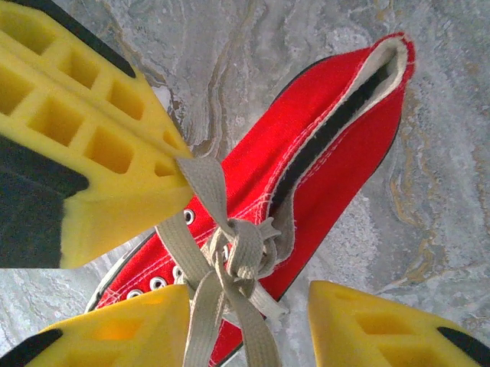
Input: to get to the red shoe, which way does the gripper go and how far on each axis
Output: right 3.3cm / up 3.7cm / forward 5.5cm
